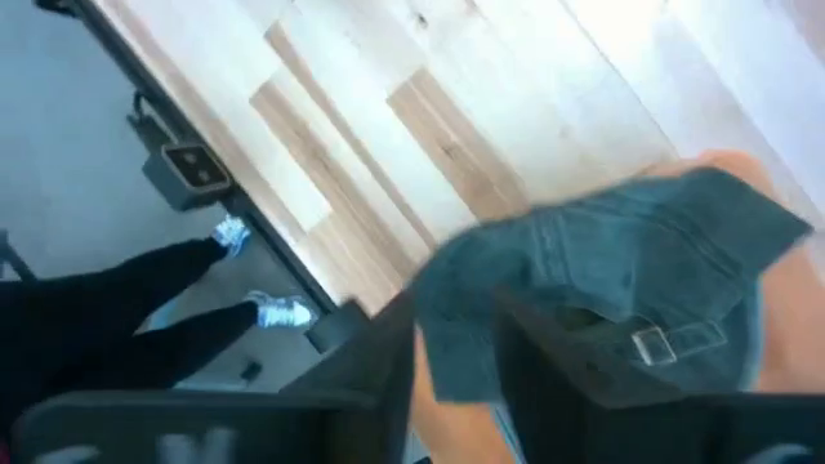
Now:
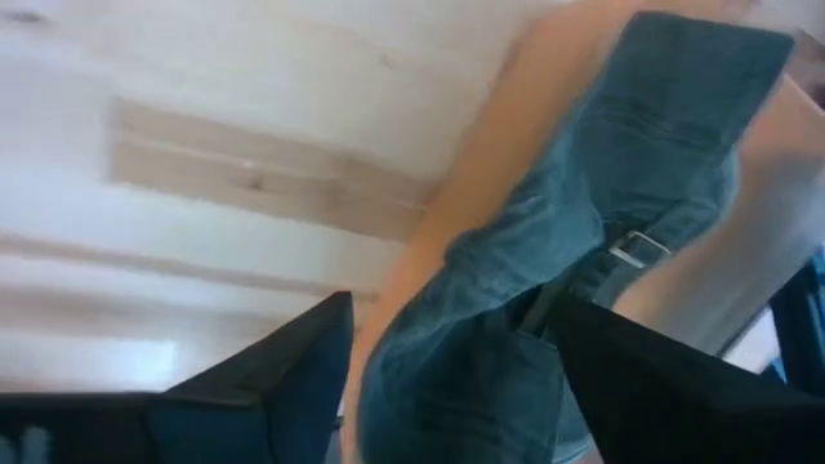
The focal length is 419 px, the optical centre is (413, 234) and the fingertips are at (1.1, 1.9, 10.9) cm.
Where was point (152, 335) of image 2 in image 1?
[326, 193]
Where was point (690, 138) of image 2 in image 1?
[721, 263]
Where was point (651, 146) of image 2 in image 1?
[693, 260]
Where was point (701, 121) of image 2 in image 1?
[732, 254]
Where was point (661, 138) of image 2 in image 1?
[701, 256]
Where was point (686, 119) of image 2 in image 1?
[723, 248]
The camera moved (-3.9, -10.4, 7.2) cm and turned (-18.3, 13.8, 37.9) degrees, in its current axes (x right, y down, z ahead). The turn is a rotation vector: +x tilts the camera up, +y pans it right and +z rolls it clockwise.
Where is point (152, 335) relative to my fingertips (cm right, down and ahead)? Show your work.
Same point in image 1: (326, 193)
Lens distortion: small
Corrected for the turn = (326, 193) rotated by (18.3, -13.8, -37.9) degrees = (155, 159)
Disparity in y = 159 − 335 = -176 px
Pixels from centre = 159 − 234 = -75 px
Depth = (focal length × move down − pixels from centre × move ahead) ÷ disparity = (419 × (-10.4) − (-75) × 7.2) ÷ (-176) = (-4357.6 − (-540)) ÷ (-176) = -3817.6 ÷ (-176) = 21.7 cm
Right of the camera = (x − centre x) × depth ÷ focal length = (152 − 413) × 21.7 ÷ 419 = -13.5 cm
Down from the camera = (y − centre y) × depth ÷ focal length = (335 − 234) × 21.7 ÷ 419 = 5.2 cm
From the fingertips = (right, down, depth) − fingertips = (-13.5, 5.2, 21.7) − (1.1, 1.9, 10.9) = (-14.6, 3.3, 10.8) cm
Would the fingertips close on that exact spot? no
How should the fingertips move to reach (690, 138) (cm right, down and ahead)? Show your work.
Same point in image 1: (721, 263)
Lens distortion: small
Corrected for the turn = (721, 263) rotated by (18.3, -13.8, -37.9) degrees = (527, -20)
Disparity in x = 527 − 690 = -163 px
Pixels from centre = 527 − 413 = 114 px
Depth = (focal length × move right − pixels from centre × move ahead) ÷ disparity = (419 × (-3.9) − 114 × 7.2) ÷ (-163) = (-1634.1 − 820.8) ÷ (-163) = -2454.9 ÷ (-163) = 15.1 cm
Right of the camera = (x − centre x) × depth ÷ focal length = (690 − 413) × 15.1 ÷ 419 = 10.0 cm
Down from the camera = (y − centre y) × depth ÷ focal length = (138 − 234) × 15.1 ÷ 419 = -3.5 cm
From the fingertips = (right, down, depth) − fingertips = (10.0, -3.5, 15.1) − (1.1, 1.9, 10.9) = (8.9, -5.4, 4.2) cm
Would the fingertips close on that exact spot? no
